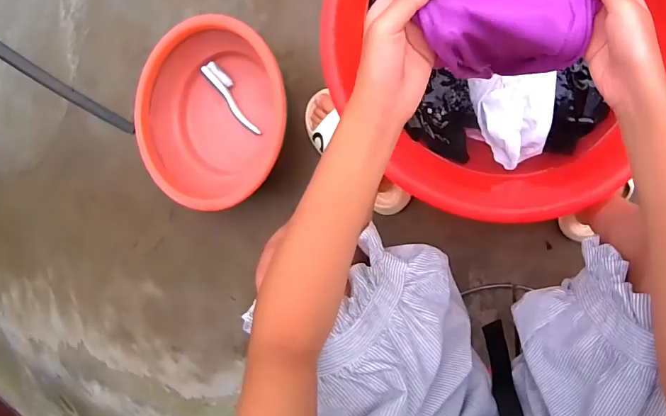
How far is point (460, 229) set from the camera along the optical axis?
2.691ft

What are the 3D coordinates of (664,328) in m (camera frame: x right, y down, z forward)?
(0.241, 0.107, 0.255)

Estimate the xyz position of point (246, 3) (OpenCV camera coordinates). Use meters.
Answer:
(-0.210, -0.435, 0.879)

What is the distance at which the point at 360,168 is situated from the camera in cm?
32.0

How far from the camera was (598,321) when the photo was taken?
364 mm

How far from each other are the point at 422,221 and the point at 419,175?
12.7cm

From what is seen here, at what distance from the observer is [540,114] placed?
2.086ft

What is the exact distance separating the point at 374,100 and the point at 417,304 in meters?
0.269

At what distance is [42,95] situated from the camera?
4.343ft

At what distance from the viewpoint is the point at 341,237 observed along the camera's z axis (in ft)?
1.112

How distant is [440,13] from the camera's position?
0.285 m

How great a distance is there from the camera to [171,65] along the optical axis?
849 mm

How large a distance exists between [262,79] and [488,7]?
670mm

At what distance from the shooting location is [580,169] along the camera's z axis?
626 mm

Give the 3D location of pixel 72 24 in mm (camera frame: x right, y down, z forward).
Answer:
(-883, -517, 1142)

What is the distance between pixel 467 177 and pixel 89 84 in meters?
1.132
